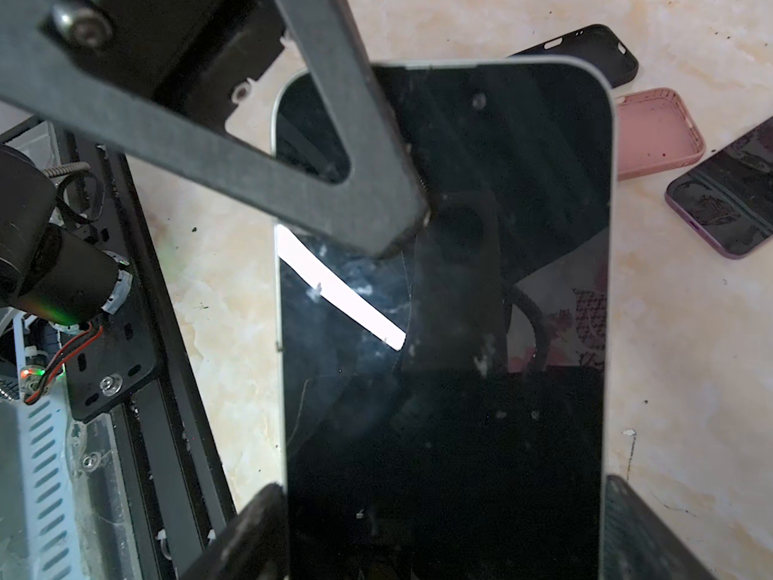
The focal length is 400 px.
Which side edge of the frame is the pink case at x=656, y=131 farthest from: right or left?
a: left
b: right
a
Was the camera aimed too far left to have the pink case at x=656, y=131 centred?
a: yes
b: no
a
